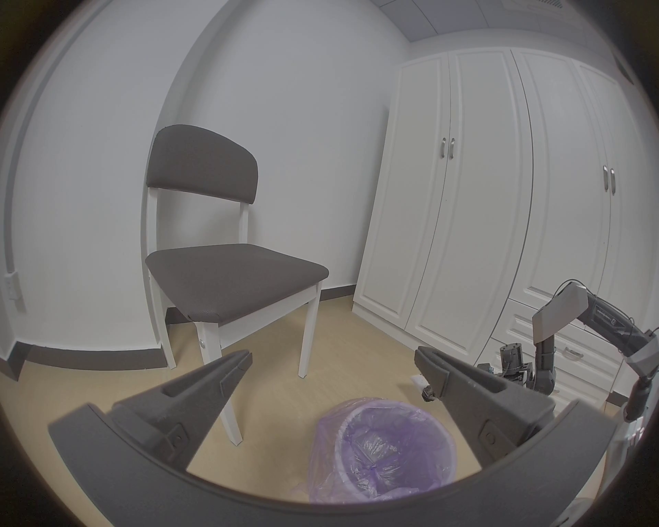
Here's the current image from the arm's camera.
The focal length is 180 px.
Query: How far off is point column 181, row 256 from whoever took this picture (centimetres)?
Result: 34.7 cm.
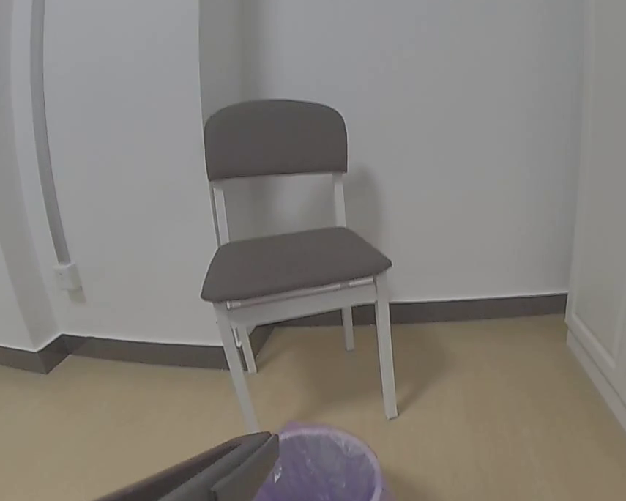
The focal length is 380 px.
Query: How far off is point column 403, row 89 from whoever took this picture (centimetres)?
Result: 112.7 cm.
